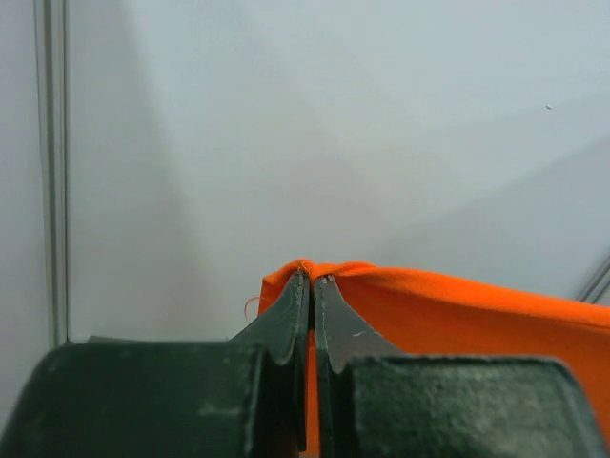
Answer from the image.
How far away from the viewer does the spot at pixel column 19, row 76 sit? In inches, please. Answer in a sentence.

The spot at pixel column 19, row 76 appears at a camera distance of 19 inches.

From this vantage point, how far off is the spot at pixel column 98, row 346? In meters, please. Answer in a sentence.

The distance from the camera to the spot at pixel column 98, row 346 is 0.03 meters.

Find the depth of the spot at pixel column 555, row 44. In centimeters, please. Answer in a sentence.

The spot at pixel column 555, row 44 is at a depth of 63 centimeters.

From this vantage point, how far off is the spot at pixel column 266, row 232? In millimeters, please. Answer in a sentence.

The spot at pixel column 266, row 232 has a depth from the camera of 739 millimeters.

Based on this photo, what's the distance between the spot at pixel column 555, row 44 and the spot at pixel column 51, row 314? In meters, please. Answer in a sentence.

The 3D distance between the spot at pixel column 555, row 44 and the spot at pixel column 51, row 314 comes to 1.06 meters.

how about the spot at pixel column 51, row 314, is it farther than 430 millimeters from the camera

Yes

